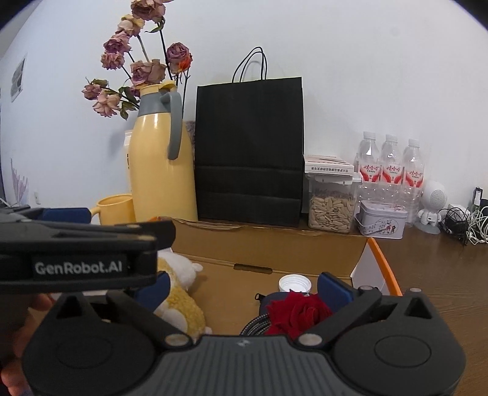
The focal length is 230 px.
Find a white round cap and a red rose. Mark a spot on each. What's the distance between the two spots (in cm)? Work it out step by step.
White round cap: pixel (293, 282), depth: about 27.2 cm
Red rose: pixel (292, 315), depth: about 15.2 cm
Difference in the image plane: about 2.8 cm
Depth difference = 27.2 - 15.2 = 12.0 cm
Total distance = sqrt(difference in the image plane^2 + depth difference^2) = sqrt(2.8^2 + 12.0^2) = 12.3 cm
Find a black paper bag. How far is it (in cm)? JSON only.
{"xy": [249, 125], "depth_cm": 46.0}
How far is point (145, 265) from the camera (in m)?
0.08
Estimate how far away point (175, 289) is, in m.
0.20
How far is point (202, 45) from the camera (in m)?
0.51
